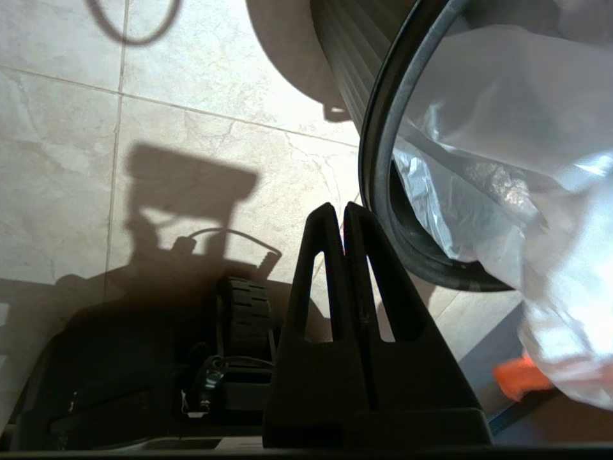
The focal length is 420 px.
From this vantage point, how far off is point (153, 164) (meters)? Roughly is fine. 0.47
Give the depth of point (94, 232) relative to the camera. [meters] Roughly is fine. 0.52
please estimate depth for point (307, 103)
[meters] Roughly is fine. 0.46
